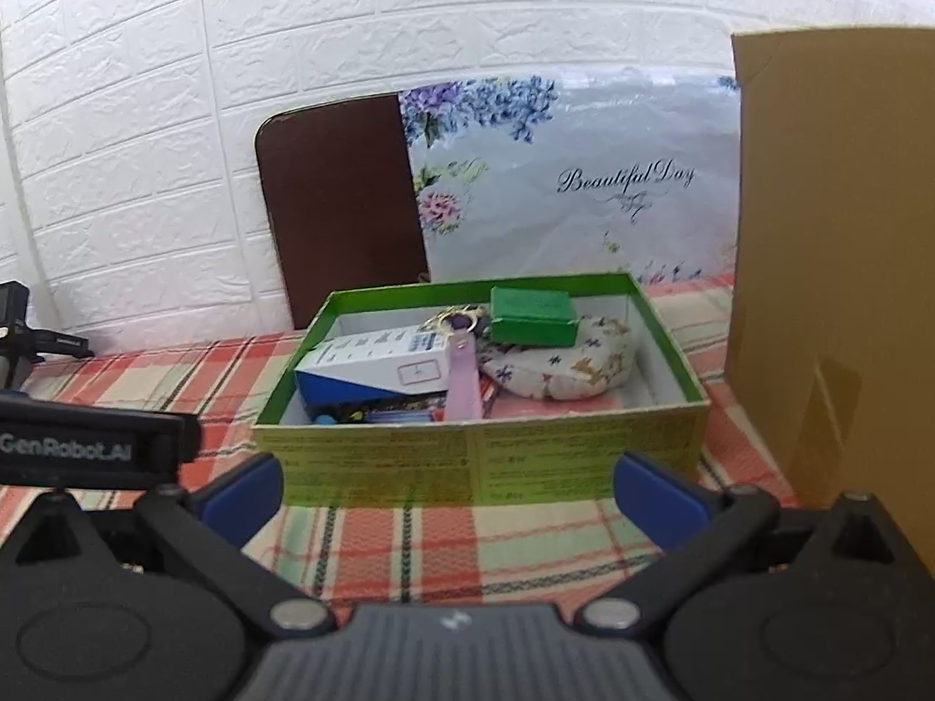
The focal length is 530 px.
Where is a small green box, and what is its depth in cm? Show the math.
Location: (533, 316)
Opposite edges: (489, 314), (578, 321)
Apparent size = √((578 − 489)² + (321 − 314)²) = 89 px
True size ≈ 6.0 cm
Distance = focal length × true size / apparent size = 530 × 6.0 / 89 = 35.7 cm
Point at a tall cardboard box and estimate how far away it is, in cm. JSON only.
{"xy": [867, 307], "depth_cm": 19.3}
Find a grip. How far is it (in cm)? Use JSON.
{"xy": [11, 335], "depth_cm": 46.6}
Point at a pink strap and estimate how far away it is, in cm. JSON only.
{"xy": [463, 378], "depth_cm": 35.5}
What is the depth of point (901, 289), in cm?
16.5
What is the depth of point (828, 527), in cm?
6.8
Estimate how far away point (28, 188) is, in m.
0.516
